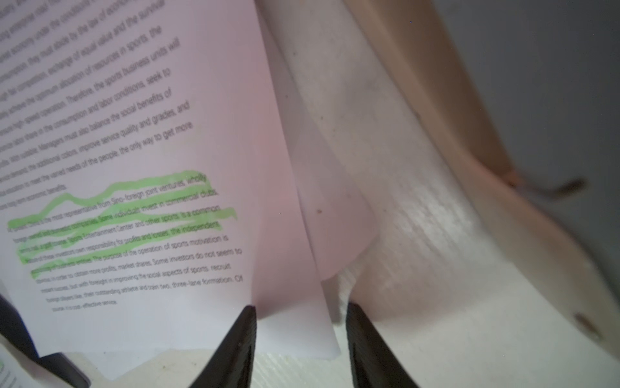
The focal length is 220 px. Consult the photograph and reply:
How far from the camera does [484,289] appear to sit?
82 mm

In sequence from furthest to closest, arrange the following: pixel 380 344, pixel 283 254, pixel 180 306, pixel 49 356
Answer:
pixel 49 356 > pixel 180 306 > pixel 283 254 > pixel 380 344

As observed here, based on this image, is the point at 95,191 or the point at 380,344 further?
the point at 95,191

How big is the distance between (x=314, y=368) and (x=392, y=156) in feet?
0.343

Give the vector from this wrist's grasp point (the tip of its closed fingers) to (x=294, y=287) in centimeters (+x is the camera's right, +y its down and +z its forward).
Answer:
(-0.1, -1.0, 0.6)

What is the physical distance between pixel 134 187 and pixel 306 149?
0.082 metres

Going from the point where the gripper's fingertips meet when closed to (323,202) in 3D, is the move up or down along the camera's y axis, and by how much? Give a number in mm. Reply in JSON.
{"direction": "up", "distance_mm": 47}

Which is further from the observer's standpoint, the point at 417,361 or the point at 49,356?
the point at 49,356

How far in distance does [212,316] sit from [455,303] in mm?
113

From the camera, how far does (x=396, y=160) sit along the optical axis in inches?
3.00

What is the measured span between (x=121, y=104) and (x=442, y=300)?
0.494 ft

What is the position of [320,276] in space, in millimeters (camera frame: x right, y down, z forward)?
(9, 34, 95)

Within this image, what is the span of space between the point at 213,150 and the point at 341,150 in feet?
0.167

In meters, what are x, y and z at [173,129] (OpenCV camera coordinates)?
(-0.052, -0.025, 0.089)

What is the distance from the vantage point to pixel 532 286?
77mm

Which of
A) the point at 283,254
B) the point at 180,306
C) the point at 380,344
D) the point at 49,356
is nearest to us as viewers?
the point at 380,344

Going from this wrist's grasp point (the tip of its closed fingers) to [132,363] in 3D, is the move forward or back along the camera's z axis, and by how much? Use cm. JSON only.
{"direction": "forward", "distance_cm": 4.4}

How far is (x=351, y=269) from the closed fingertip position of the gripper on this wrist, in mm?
31

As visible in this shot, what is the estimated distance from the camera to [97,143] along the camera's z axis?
0.098 m

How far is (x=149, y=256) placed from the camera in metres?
0.111

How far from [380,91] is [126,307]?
0.542 feet

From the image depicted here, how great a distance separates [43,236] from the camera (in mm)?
123

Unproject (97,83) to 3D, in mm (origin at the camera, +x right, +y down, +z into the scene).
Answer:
(-84, -43, 90)

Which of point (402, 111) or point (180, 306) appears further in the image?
point (180, 306)

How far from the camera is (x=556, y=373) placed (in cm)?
8.4

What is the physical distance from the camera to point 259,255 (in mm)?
99

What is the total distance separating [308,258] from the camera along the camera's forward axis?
9.4 centimetres
